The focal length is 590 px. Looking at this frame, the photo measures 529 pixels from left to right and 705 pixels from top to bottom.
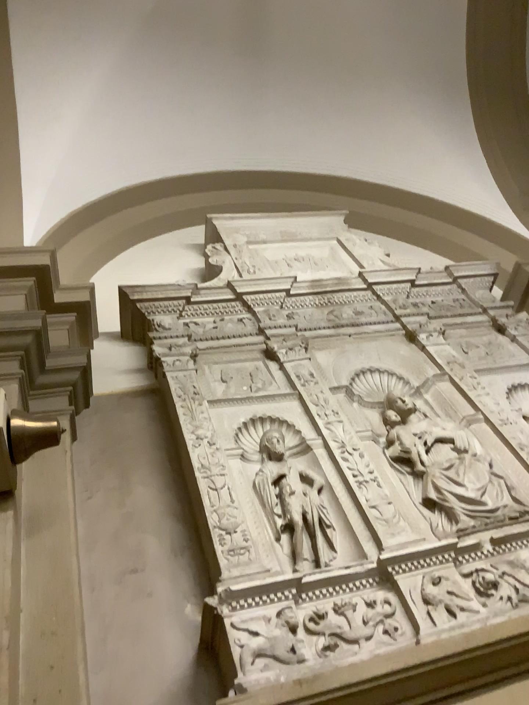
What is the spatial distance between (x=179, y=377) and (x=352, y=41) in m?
3.15

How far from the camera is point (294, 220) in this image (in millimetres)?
4008

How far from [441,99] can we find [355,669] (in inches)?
160

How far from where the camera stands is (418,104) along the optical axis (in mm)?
4422

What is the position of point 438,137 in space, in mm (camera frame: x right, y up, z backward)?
(1298, 1604, -4426)

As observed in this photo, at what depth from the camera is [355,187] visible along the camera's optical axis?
464 cm

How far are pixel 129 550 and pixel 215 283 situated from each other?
5.51ft

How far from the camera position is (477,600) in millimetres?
1854

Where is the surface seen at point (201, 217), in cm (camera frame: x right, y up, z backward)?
(-47, 99, -434)

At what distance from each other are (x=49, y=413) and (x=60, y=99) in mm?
2245

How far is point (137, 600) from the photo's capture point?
6.45ft

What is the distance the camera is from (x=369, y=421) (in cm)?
264

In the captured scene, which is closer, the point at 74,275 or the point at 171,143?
the point at 74,275

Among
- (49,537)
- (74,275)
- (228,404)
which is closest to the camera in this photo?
(49,537)

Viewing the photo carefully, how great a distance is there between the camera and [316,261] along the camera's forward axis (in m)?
3.72

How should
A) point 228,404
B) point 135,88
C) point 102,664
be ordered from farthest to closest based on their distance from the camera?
1. point 135,88
2. point 228,404
3. point 102,664

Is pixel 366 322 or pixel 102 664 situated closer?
pixel 102 664

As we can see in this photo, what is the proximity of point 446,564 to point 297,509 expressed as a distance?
21.3 inches

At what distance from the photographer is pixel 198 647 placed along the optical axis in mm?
1875

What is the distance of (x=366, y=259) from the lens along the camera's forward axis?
12.1 ft

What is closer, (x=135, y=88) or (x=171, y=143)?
(x=135, y=88)

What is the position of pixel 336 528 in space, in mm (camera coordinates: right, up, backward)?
(256, -643, -2129)

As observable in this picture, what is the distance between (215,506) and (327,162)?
3.33m
